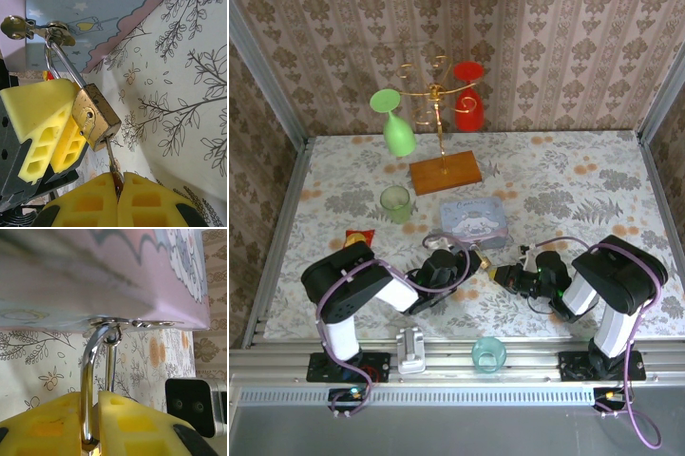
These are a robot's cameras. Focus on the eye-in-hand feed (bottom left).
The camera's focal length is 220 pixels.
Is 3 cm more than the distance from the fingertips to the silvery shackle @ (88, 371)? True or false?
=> true
